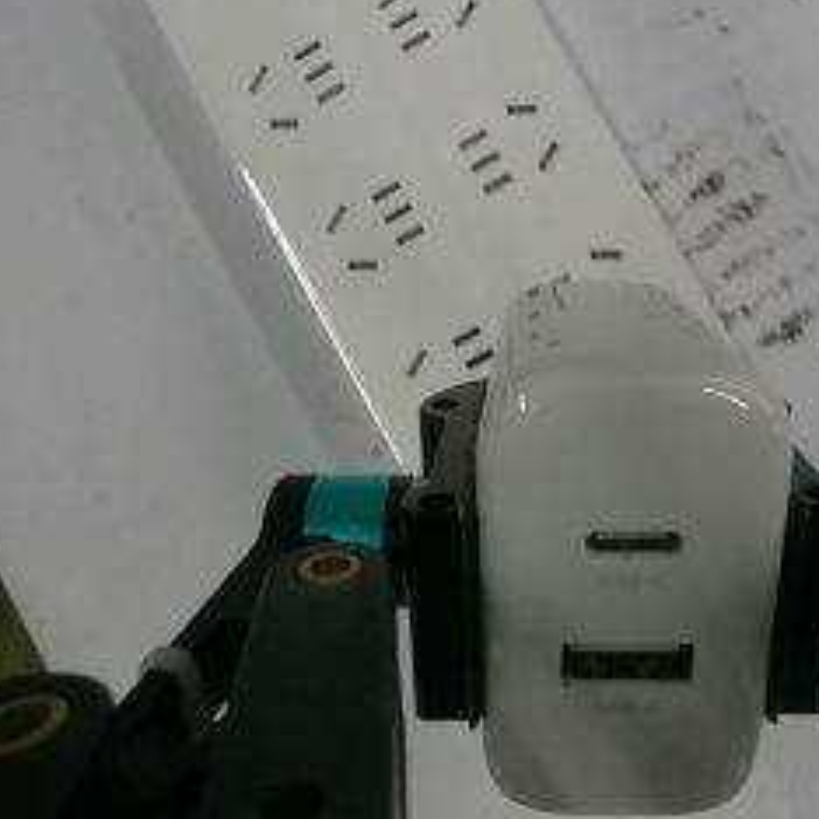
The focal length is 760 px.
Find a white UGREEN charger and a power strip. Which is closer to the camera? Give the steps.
White UGREEN charger: at (635, 442), depth: about 7.2 cm
Power strip: at (407, 120), depth: about 19.1 cm
Comparison: 7.2 < 19.1
Closer to the camera: white UGREEN charger
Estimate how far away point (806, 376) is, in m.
0.21
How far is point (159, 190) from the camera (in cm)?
22.6
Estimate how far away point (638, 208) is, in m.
0.19
